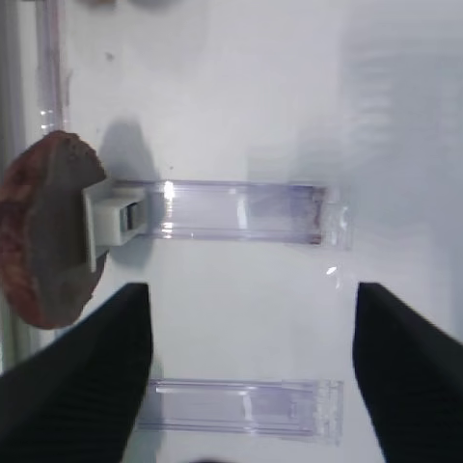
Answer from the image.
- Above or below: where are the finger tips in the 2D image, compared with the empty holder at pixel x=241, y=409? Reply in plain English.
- In the 2D image, the finger tips are above the empty holder at pixel x=241, y=409.
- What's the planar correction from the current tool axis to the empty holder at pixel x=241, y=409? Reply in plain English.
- To center the empty holder at pixel x=241, y=409 on the tool axis, the gripper moves 0.6 centimetres left and 15.8 centimetres down.
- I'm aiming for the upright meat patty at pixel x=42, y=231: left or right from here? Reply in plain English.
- The upright meat patty at pixel x=42, y=231 is positioned to the gripper's left.
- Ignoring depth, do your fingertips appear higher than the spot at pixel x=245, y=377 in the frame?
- Yes.
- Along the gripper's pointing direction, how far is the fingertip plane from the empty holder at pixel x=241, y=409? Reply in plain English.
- Along the gripper's pointing direction, the empty holder at pixel x=241, y=409 lies ahead of the fingertips by 13.1 centimetres.
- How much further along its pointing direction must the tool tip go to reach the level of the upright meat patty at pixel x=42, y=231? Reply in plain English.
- Only counting the approach direction, the upright meat patty at pixel x=42, y=231 is forward of the fingertip plane by 7.4 centimetres.
